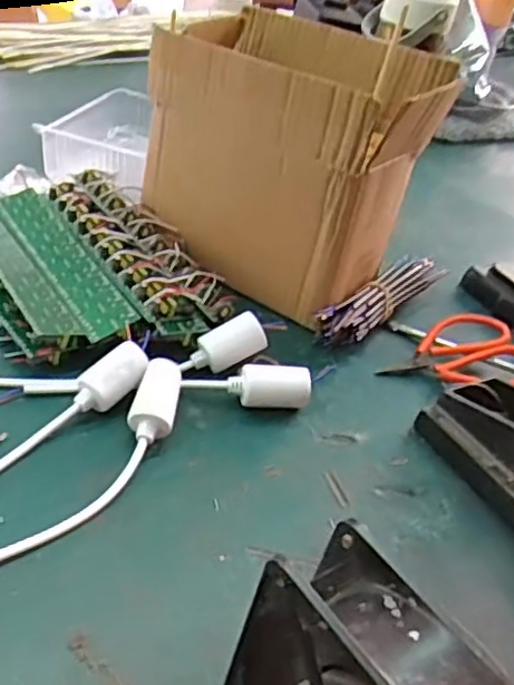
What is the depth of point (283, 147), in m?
0.486
